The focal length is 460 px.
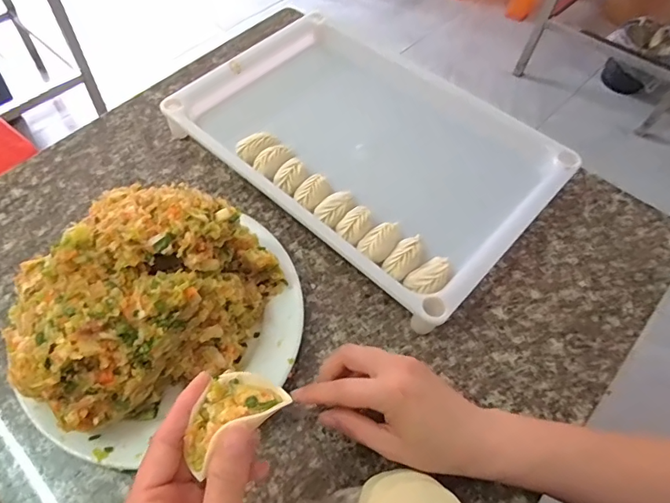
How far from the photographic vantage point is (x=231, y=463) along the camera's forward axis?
0.228 m

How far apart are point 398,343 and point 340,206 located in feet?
0.454

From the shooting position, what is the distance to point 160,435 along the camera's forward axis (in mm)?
241

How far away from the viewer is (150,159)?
518mm

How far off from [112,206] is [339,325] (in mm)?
223

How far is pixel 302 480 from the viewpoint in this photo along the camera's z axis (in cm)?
35.9

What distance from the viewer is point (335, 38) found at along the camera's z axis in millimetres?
608

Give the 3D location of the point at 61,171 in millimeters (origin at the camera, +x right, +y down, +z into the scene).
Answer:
(-309, -90, 498)

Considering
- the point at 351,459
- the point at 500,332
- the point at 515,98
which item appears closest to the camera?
the point at 351,459

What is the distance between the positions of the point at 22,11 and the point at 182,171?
143.6 cm

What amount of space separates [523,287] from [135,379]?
36.2 cm

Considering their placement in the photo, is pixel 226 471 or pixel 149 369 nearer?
pixel 226 471

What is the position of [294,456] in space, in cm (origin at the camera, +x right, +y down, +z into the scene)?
(-3.3, 16.4, 36.7)

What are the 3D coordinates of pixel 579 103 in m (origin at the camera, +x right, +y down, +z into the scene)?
(0.823, -0.501, 1.681)

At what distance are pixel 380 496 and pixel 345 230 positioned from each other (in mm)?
223

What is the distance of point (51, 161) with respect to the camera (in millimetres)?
504

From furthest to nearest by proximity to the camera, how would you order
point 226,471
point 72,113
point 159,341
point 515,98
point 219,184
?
1. point 515,98
2. point 72,113
3. point 219,184
4. point 159,341
5. point 226,471

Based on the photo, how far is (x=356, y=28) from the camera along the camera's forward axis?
2163mm

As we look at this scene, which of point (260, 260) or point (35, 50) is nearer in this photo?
point (260, 260)

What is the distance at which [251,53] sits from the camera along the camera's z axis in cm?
56.0

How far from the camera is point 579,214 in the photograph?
52.3 cm

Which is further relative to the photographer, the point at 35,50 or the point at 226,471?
the point at 35,50

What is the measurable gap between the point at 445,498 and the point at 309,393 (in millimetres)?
114
